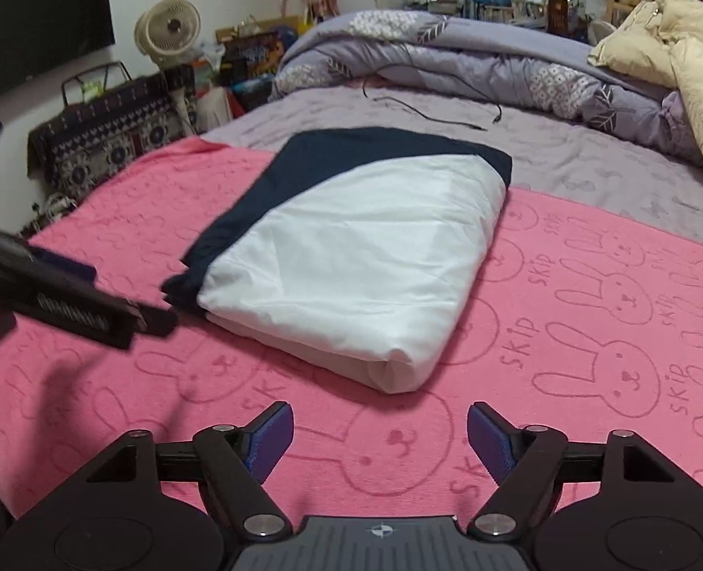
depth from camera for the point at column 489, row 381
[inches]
About 9.3 in
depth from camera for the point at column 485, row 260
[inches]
About 13.5 in
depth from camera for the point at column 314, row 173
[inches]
About 14.8 in
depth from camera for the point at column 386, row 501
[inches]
About 7.1 in
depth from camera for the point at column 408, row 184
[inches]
About 13.2 in
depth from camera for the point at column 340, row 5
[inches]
About 81.9 in
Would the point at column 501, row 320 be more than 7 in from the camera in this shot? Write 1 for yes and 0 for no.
1
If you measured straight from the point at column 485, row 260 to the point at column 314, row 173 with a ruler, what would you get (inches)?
About 7.2 in
